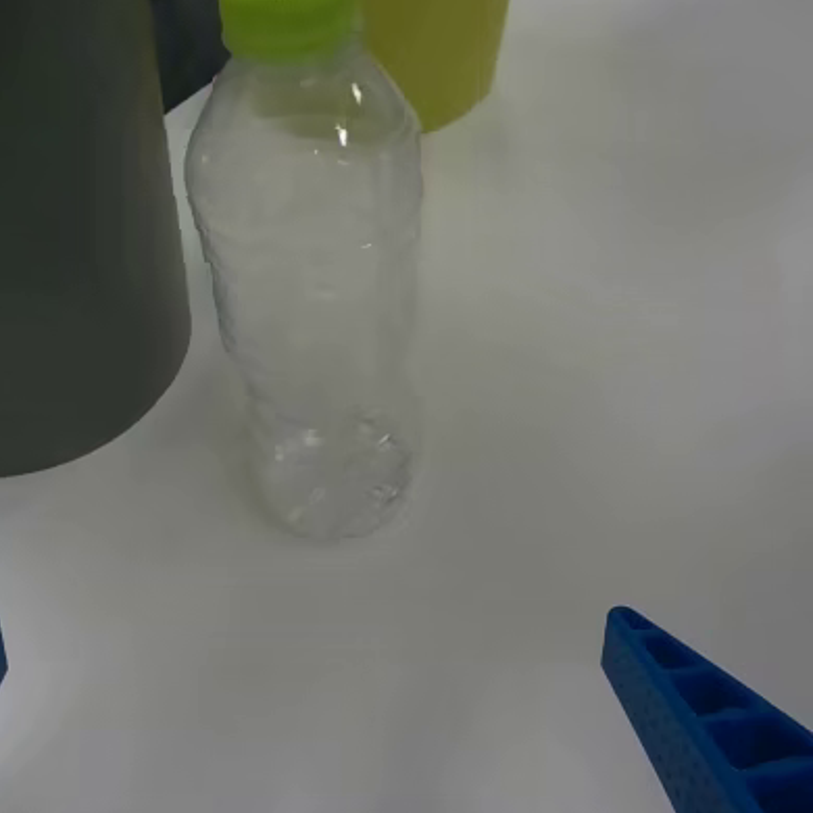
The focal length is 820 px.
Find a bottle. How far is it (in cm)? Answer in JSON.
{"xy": [303, 184], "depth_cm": 19.3}
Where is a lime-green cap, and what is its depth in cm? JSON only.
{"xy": [269, 1], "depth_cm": 16.8}
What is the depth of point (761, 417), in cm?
33.8
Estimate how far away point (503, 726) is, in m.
0.269
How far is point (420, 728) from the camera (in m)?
0.271
